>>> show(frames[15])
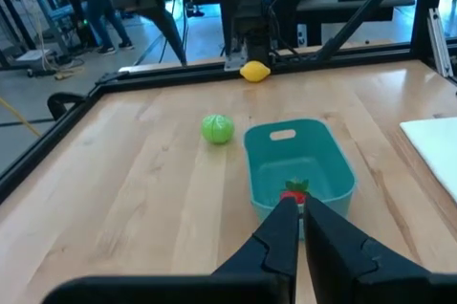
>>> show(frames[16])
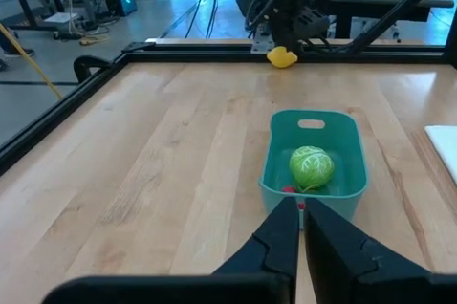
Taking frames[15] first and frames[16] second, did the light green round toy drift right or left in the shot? Right.
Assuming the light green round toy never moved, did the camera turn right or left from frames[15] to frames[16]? Left.
